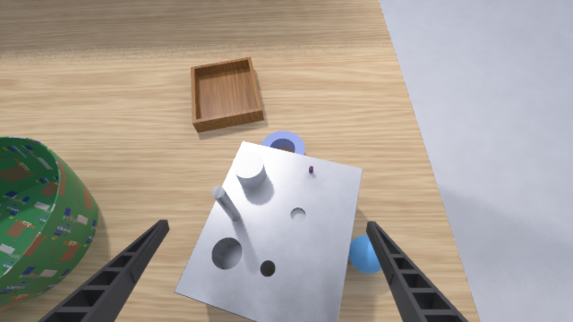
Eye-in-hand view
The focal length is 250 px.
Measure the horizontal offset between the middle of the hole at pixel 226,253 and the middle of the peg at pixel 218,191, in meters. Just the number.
0.031
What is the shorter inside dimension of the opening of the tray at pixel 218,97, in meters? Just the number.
0.085
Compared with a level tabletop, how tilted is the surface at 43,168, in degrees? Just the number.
74
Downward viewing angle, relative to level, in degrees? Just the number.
60
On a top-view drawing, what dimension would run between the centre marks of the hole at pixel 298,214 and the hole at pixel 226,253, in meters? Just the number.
0.066
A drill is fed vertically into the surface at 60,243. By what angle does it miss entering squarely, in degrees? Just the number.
78
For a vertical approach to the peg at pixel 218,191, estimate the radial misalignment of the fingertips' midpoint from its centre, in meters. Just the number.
0.047
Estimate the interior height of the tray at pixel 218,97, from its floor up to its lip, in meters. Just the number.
0.016
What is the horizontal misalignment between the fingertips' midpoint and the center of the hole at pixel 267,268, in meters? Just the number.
0.015
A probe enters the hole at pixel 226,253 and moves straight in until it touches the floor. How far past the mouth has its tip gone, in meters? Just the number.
0.032
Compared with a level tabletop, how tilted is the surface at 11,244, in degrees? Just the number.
0
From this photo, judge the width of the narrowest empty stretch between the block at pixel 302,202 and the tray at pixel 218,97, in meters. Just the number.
0.081
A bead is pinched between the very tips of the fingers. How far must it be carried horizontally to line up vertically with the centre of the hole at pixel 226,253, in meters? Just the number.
0.041
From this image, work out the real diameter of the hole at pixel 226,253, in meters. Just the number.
0.025
